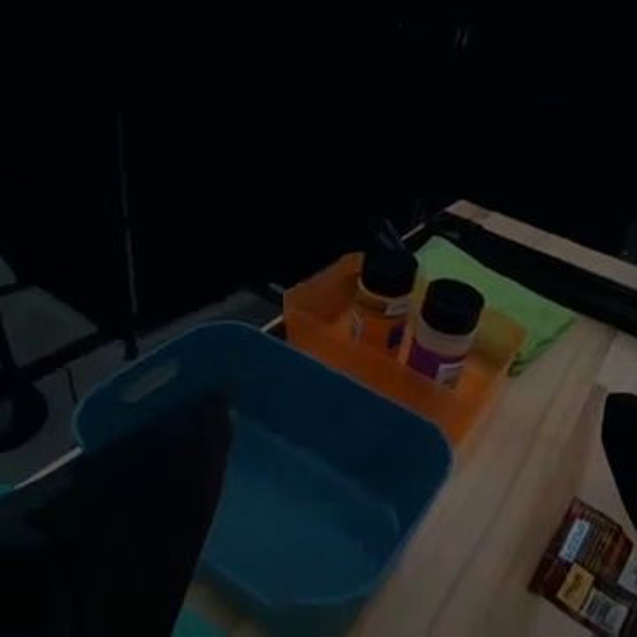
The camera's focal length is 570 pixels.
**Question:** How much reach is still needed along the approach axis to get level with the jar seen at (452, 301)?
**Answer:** 31.9 centimetres

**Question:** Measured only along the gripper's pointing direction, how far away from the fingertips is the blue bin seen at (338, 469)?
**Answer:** 26.2 centimetres

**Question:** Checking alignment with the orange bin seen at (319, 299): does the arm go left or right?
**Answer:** left

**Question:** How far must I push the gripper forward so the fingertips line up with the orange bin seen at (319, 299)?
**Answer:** 40.1 centimetres

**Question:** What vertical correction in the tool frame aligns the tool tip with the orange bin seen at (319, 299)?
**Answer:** 10.2 centimetres down

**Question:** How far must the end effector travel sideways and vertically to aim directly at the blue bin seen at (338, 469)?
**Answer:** 3.5 centimetres left, 18.8 centimetres down

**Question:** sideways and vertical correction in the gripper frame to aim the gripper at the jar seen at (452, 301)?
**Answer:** 4.9 centimetres right, 7.7 centimetres down

